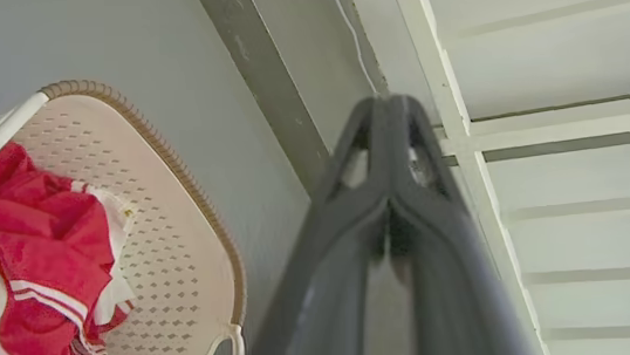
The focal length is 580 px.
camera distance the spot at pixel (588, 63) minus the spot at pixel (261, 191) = 0.174 m
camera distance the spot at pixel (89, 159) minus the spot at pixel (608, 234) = -0.615 m
